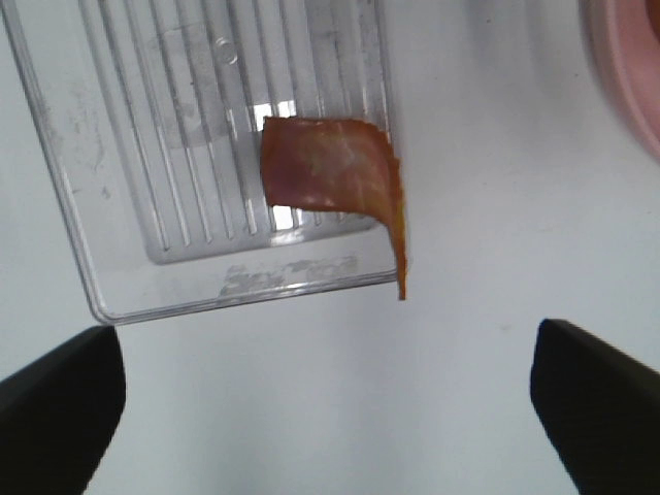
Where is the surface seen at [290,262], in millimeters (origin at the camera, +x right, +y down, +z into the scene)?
(-19, 19, 257)

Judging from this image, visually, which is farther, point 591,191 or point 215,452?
point 215,452

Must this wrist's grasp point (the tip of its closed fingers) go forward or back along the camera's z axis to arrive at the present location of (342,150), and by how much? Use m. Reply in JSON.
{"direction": "forward", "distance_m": 0.110}

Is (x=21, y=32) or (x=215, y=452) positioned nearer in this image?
(x=21, y=32)

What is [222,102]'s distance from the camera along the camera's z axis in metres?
0.235

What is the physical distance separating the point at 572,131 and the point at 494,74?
4.6cm

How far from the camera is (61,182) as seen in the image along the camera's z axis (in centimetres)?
24.6

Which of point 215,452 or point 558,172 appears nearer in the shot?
point 558,172

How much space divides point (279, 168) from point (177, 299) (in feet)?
0.290

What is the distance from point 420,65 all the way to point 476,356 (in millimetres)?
152

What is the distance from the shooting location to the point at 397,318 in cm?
26.5

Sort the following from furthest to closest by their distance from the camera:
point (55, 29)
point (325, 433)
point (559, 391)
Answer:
point (325, 433) > point (55, 29) > point (559, 391)

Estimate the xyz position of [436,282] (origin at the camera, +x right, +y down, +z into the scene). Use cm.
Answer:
(5.5, 2.9, 26.0)

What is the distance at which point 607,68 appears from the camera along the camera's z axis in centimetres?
21.5

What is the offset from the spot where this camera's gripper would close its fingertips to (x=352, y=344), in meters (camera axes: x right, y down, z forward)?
(0.013, 0.032, 0.148)

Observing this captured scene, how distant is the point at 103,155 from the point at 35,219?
48 mm

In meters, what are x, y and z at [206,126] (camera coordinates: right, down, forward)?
(-0.057, -0.046, 0.238)

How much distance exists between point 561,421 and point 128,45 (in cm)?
22.0

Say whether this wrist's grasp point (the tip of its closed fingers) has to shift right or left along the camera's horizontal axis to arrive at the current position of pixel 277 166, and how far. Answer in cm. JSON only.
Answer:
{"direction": "left", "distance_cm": 2.3}

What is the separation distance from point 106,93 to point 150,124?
0.023 meters

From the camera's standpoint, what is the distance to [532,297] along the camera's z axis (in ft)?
0.859

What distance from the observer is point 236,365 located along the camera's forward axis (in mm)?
272

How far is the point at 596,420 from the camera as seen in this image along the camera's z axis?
0.098 meters

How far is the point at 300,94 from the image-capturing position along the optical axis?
0.234 metres

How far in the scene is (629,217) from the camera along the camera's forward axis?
0.821 feet

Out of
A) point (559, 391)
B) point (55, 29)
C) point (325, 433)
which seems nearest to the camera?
point (559, 391)

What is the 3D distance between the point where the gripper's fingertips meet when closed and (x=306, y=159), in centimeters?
13.0
